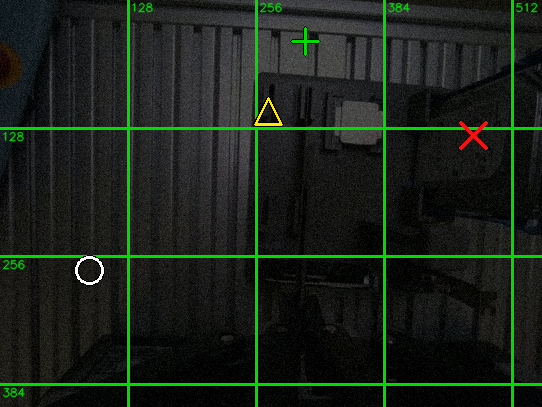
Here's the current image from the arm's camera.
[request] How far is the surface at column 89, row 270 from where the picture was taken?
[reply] 338 mm
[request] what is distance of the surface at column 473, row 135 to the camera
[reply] 260 mm
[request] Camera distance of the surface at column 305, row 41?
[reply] 343 mm
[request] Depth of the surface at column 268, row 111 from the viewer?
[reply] 326 mm
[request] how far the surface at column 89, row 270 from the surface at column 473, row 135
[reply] 374 mm
